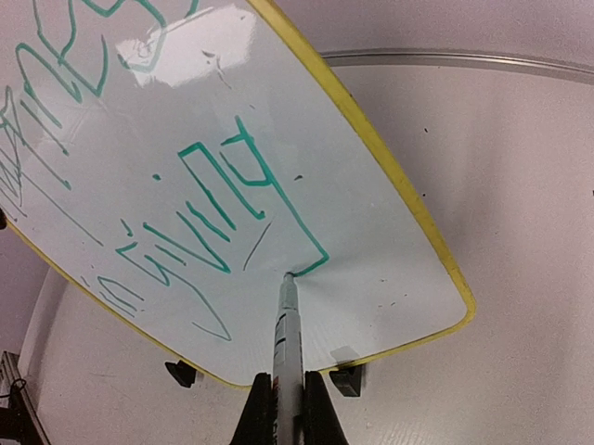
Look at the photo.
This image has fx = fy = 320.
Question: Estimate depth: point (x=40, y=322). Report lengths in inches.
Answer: 19.4 inches

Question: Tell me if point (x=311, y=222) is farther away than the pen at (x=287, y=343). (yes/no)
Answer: yes

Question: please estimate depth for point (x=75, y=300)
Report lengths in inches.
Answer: 17.6 inches

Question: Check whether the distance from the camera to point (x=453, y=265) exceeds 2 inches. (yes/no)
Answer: yes

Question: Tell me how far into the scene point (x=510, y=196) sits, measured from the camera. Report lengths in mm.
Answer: 218 millimeters

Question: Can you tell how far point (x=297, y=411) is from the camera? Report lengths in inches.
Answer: 3.0 inches

